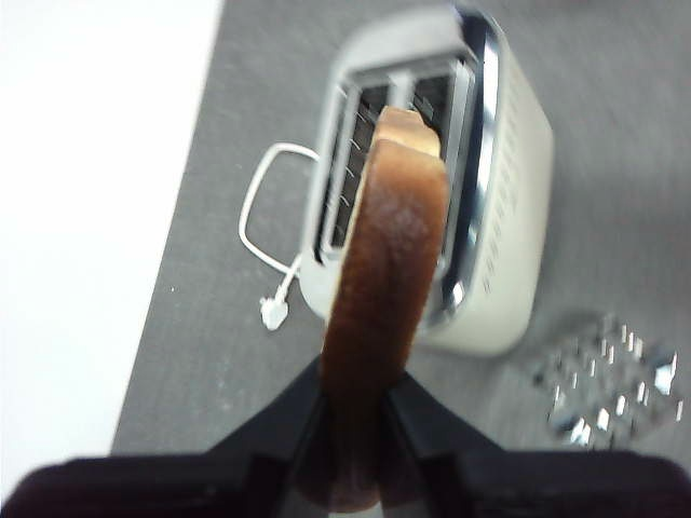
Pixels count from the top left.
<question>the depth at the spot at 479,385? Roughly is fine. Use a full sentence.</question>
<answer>The spot at 479,385 is at a depth of 49 cm.</answer>
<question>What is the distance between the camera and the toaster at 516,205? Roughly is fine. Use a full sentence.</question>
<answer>The distance between the lens and the toaster at 516,205 is 39 cm.</answer>
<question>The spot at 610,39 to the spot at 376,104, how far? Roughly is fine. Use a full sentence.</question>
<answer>In the real scene, the spot at 610,39 and the spot at 376,104 are separated by 26 cm, point to point.</answer>
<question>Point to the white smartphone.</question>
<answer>This image doesn't seem to have a white smartphone in it.</answer>
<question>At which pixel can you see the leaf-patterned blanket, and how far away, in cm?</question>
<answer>I can't tell, because I don't see any leaf-patterned blanket.</answer>
